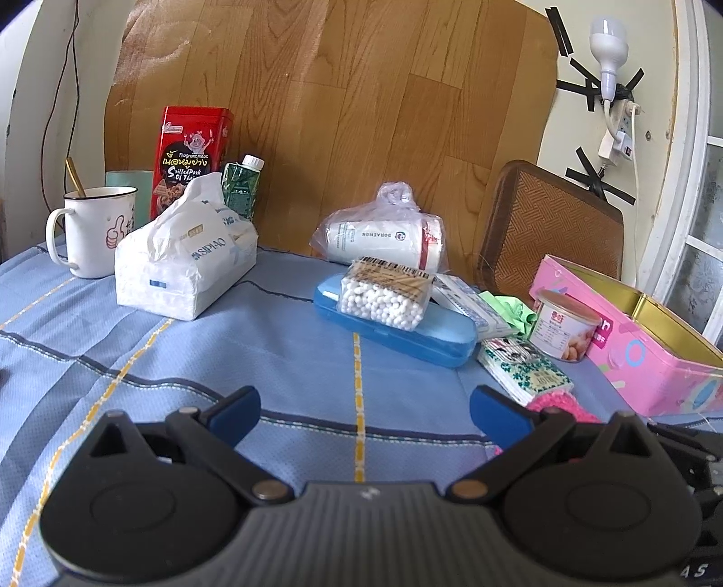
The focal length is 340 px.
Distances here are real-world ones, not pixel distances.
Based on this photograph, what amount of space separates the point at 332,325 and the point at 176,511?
0.247 metres

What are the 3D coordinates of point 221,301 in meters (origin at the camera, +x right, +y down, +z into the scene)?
(-0.130, -0.008, 0.277)

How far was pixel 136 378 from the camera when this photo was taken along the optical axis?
6.64 inches

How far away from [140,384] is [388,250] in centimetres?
34.2

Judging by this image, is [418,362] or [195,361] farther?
[418,362]

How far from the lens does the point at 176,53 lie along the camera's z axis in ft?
1.143

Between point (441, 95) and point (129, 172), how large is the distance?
1.585ft

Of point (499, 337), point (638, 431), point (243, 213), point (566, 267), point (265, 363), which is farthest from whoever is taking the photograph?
point (566, 267)

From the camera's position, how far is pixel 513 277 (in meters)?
0.550

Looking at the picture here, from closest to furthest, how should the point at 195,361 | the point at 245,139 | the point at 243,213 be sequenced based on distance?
1. the point at 195,361
2. the point at 243,213
3. the point at 245,139

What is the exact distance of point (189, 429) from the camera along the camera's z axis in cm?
7.7

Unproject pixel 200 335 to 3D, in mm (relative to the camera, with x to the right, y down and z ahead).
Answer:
(-122, 19, 222)

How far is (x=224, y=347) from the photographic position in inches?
8.52

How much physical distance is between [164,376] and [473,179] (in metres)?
0.533

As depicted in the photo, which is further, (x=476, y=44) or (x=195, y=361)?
(x=476, y=44)

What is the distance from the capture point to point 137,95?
0.366 metres

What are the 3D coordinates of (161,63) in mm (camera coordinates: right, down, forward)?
(-332, -395, 350)

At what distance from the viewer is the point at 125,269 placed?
0.725 feet

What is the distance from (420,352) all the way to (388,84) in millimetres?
424

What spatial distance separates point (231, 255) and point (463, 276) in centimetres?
39.2

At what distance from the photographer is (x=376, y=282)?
246 millimetres

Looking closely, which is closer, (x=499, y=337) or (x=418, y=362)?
(x=418, y=362)

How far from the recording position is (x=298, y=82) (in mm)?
424
